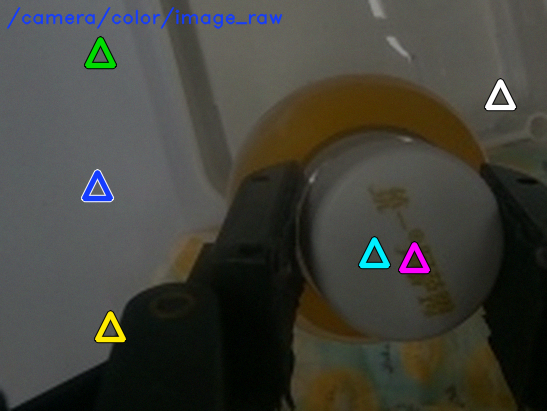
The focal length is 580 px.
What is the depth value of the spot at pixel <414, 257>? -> 3.6 inches
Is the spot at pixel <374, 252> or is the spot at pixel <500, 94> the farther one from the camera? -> the spot at pixel <500, 94>
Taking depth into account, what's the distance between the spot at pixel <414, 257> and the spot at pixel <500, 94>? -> 11.1 inches
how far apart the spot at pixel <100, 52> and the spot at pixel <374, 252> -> 10.7 inches
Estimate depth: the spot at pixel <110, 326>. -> 13.2 inches
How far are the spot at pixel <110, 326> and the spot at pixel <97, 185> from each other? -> 3.1 inches
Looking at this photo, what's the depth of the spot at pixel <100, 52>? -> 12.6 inches
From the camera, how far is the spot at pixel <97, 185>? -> 12.9 inches
